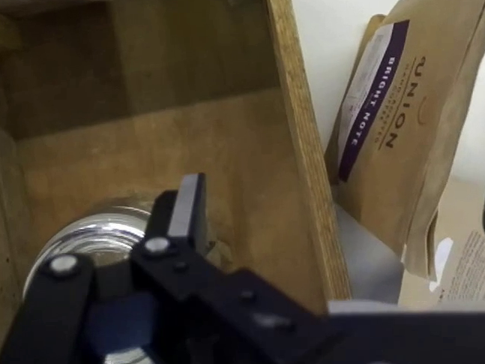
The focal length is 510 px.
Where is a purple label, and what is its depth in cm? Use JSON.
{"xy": [384, 76], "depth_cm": 28.4}
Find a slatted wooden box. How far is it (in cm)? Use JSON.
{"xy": [64, 41], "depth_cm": 37.7}
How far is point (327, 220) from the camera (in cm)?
23.3
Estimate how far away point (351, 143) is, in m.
0.292
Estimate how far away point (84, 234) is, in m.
0.279
